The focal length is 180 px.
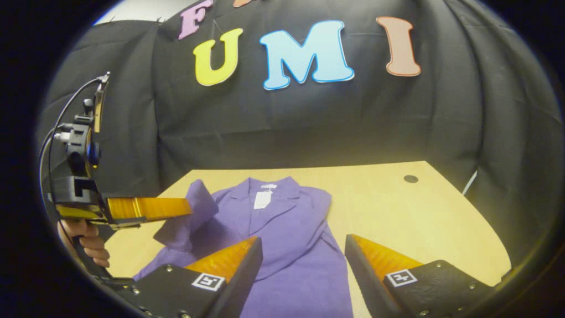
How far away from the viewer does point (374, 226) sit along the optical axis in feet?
1.140

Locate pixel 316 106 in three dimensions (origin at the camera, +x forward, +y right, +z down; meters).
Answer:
(0.616, 0.120, -0.221)

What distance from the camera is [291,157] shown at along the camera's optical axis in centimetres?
73.6

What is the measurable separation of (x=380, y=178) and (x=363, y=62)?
46.6 cm

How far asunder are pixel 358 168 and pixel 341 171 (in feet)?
0.235

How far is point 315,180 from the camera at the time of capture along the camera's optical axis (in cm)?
59.9

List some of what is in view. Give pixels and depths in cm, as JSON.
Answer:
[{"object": "table", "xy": [434, 215], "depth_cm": 30.9}]

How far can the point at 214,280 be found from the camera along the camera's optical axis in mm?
67

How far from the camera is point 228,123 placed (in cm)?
77.6

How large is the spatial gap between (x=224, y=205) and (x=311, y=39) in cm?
71.8

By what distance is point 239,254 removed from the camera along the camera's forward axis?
113 mm

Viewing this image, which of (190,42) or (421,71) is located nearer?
(421,71)

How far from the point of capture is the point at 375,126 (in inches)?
22.81

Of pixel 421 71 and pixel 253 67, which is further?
pixel 253 67

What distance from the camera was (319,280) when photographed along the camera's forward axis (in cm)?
24.7

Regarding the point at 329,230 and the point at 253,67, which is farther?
the point at 253,67

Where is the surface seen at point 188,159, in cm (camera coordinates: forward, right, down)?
(92.9, -54.4, 0.5)

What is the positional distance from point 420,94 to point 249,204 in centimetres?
74.3
